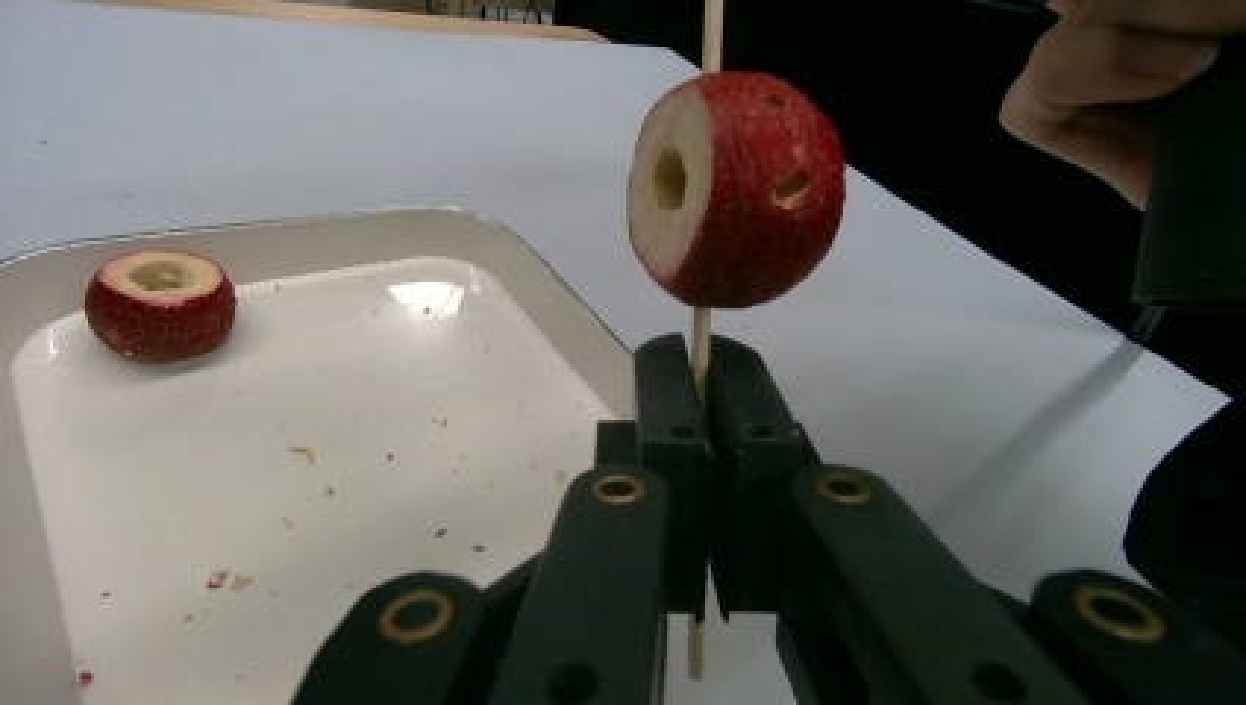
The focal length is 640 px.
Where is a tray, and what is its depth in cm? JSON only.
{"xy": [301, 465], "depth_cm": 15.5}
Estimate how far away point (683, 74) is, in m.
0.54
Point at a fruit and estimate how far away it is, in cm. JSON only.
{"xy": [739, 160], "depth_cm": 6.9}
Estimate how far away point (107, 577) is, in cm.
12.5
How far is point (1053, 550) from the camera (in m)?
0.22
